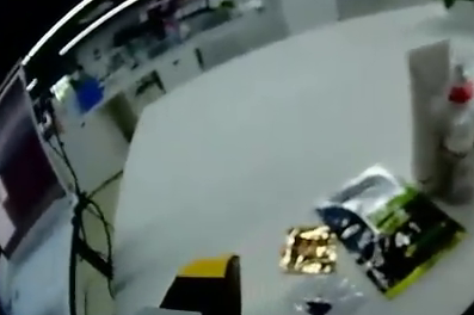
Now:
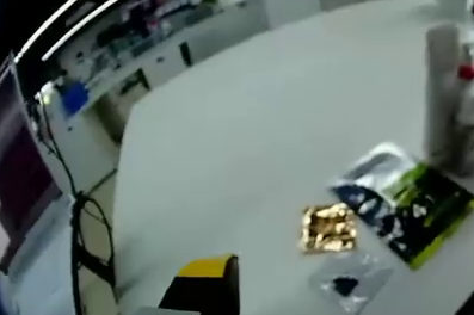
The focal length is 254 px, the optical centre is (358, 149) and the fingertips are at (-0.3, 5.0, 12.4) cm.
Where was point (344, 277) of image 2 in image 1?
[317, 301]
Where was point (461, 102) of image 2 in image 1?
[450, 126]
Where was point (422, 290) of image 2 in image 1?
out of view
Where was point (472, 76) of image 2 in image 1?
[465, 99]
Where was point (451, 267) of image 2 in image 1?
[429, 300]
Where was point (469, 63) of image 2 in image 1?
[463, 85]
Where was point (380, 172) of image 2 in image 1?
[367, 196]
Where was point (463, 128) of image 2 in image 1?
[452, 155]
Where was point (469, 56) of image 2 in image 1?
[463, 77]
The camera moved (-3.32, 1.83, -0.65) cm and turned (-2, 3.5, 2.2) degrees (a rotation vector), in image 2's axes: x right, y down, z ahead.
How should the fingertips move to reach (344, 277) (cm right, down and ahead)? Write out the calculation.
In image 1: (317, 301)
Lens distortion: too large to triangulate
Depth by eye ≈ 23.2 cm
Right of the camera ≈ -1.4 cm
Down from the camera ≈ 12.9 cm
Offset = (right, down, depth) − fingertips = (-1.4, 12.9, 23.2) − (-0.3, 5.0, 12.4) = (-1.1, 7.9, 10.8) cm
Between the fingers? no
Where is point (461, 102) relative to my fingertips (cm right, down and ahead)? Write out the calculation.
In image 1: (450, 126)
Lens distortion: too large to triangulate
Depth by eye ≈ 24.7 cm
Right of the camera ≈ 10.8 cm
Down from the camera ≈ -4.9 cm
Offset = (right, down, depth) − fingertips = (10.8, -4.9, 24.7) − (-0.3, 5.0, 12.4) = (11.1, -9.9, 12.3) cm
Between the fingers? no
